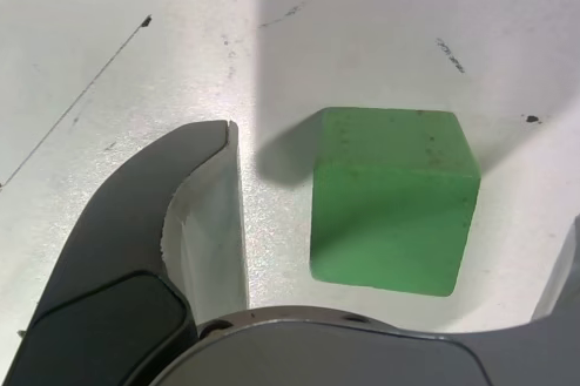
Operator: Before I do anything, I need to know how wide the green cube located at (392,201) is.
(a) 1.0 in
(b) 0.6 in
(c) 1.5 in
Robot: (c) 1.5 in
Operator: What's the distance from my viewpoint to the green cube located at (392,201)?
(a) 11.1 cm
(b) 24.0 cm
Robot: (a) 11.1 cm
